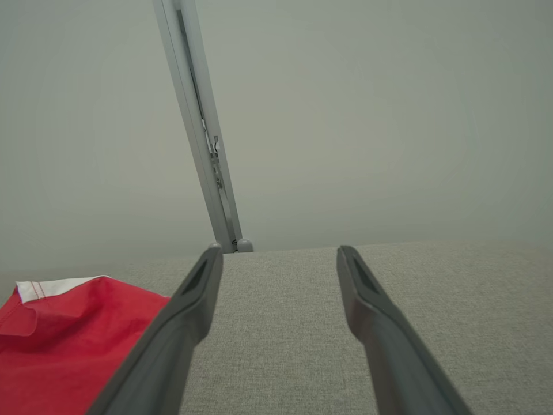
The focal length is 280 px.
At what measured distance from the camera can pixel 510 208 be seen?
24.22 inches

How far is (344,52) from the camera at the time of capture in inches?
21.67

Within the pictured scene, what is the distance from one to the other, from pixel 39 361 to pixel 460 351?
1.102 ft

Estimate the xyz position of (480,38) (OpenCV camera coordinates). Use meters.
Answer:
(0.361, -0.298, 0.509)

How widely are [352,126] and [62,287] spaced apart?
0.550 m

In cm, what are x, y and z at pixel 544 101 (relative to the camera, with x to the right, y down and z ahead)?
(50.2, -20.0, 52.8)

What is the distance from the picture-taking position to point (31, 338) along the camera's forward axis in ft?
0.668

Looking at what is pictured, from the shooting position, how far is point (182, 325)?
7.3 centimetres

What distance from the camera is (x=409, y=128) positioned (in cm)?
58.4

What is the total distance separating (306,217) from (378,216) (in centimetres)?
16.7

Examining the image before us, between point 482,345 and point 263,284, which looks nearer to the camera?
point 482,345

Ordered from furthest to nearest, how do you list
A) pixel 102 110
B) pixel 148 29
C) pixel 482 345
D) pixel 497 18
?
pixel 102 110 > pixel 148 29 > pixel 497 18 > pixel 482 345

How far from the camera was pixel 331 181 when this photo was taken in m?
0.647

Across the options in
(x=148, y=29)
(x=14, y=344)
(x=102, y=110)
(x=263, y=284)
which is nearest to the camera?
(x=14, y=344)

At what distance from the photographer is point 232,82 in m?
0.598

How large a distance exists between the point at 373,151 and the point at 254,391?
0.527 meters

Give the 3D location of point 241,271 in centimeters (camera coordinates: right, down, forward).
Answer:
(-4.8, 8.7, 38.2)

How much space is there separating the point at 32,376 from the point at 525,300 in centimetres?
43.6

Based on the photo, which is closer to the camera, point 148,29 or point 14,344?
point 14,344

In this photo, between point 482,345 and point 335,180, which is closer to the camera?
point 482,345

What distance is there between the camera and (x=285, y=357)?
0.239m

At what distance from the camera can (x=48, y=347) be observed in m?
0.213

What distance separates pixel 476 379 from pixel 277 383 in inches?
6.05
